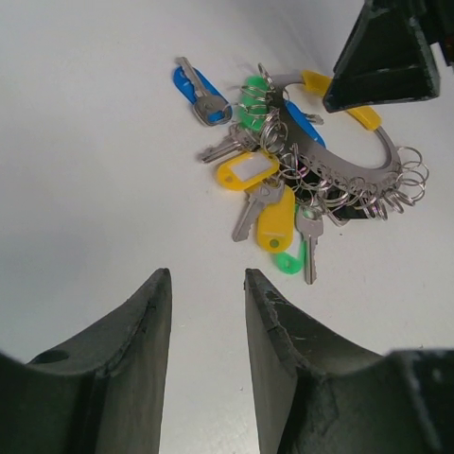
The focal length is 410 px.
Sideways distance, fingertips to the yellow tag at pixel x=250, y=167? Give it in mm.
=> For the yellow tag at pixel x=250, y=167: 27 millimetres right.
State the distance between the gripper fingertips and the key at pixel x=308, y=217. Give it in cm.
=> It's 14.5 centimetres.
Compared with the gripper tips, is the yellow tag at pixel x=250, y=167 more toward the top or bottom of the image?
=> The yellow tag at pixel x=250, y=167 is closer to the top edge than the gripper tips.
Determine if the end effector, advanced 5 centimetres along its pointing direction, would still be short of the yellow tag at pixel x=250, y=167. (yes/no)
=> yes
